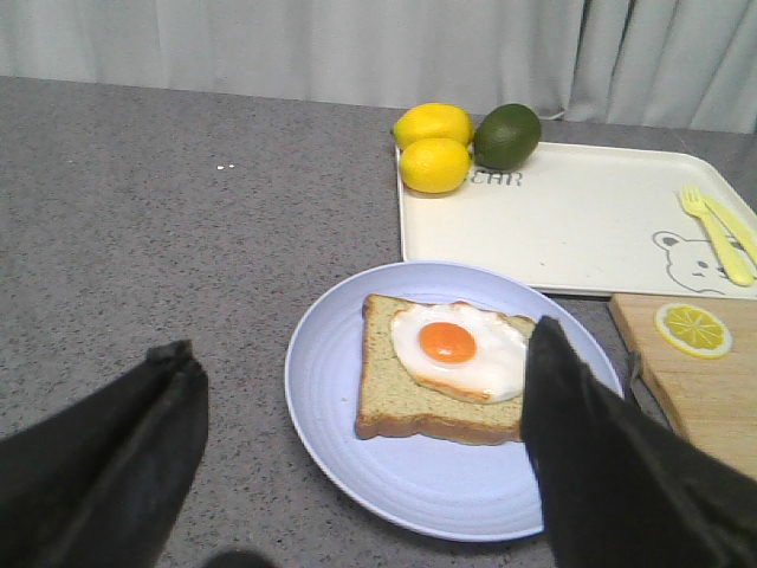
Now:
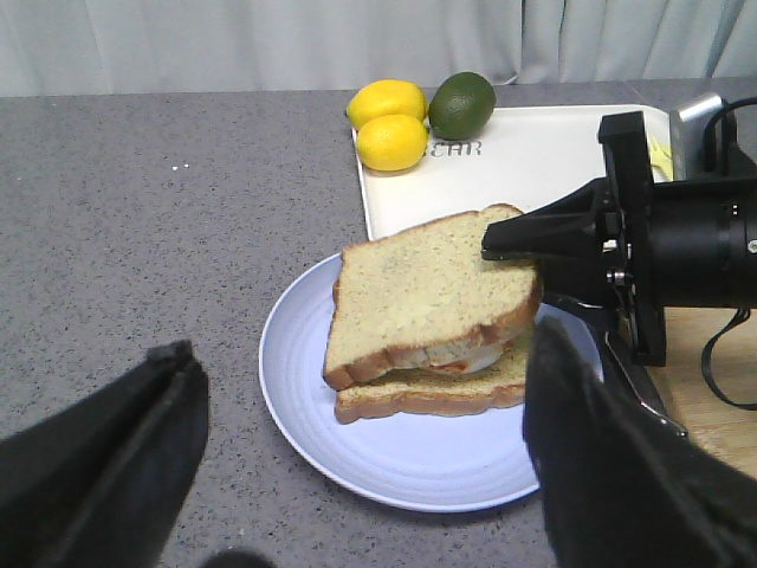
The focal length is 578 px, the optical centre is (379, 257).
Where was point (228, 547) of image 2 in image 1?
[236, 549]
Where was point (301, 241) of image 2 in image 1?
[335, 253]
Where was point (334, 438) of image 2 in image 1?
[350, 452]
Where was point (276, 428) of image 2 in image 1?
[294, 436]
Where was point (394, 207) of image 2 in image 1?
[430, 229]
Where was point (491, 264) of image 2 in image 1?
moved
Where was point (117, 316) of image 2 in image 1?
[150, 306]
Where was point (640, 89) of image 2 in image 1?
[686, 138]
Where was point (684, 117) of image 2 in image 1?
moved
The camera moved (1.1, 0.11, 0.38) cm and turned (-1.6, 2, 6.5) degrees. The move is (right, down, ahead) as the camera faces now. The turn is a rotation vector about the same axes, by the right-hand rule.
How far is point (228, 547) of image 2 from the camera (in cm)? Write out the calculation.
Same point in image 1: (236, 549)
Lens distortion: small
Corrected for the turn = (236, 549) rotated by (1.6, -2, -6.5) degrees = (250, 547)
Disparity in x = 250 - 228 = 22 px
Pixels from centre = 250 - 379 = -129 px
Depth = (focal length * move right - pixels from centre * move ahead) / disparity = (578 * 1.1 - (-129) * 0.38) / 22 = (635.8 - (-49.02)) / 22 = 684.82 / 22 = 31.1 cm
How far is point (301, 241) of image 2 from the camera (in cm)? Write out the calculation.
Same point in image 1: (335, 253)
Lens distortion: small
Corrected for the turn = (335, 253) rotated by (1.6, -2, -6.5) degrees = (314, 243)
Disparity in x = 314 - 301 = 13 px
Pixels from centre = 314 - 379 = -65 px
Depth = (focal length * move right - pixels from centre * move ahead) / disparity = (578 * 1.1 - (-65) * 0.38) / 13 = (635.8 - (-24.7)) / 13 = 660.5 / 13 = 50.8 cm
